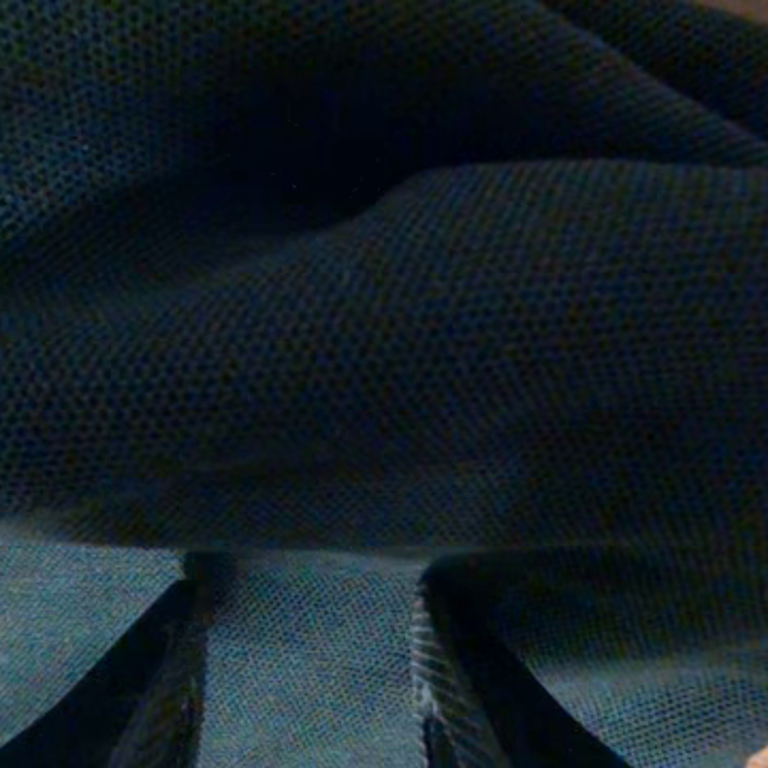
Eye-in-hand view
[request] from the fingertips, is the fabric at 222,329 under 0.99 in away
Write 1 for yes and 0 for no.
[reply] 0
